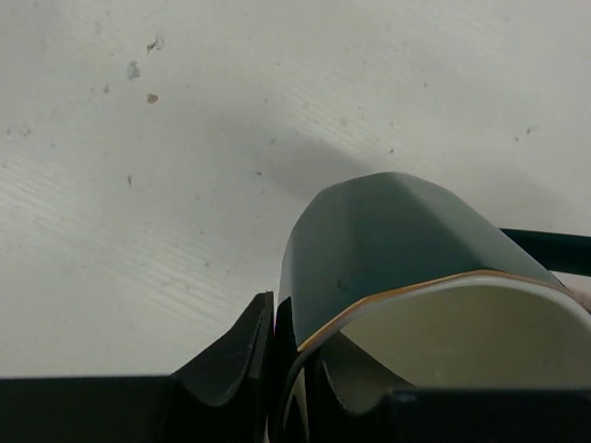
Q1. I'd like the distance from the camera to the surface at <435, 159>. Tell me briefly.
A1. Looks like 27.1 cm.

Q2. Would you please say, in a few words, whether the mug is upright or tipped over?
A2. Tipped on its side

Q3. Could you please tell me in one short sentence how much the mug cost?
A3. I'm afraid the photo can't tell me the mug's price.

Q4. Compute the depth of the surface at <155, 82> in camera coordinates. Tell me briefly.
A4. Its depth is about 24.4 cm.

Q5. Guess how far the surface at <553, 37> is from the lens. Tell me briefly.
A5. About 26.3 cm from the camera.

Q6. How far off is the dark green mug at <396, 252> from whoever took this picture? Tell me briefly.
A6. Looks like 10.7 cm.

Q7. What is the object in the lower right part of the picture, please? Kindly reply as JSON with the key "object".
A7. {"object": "mug"}

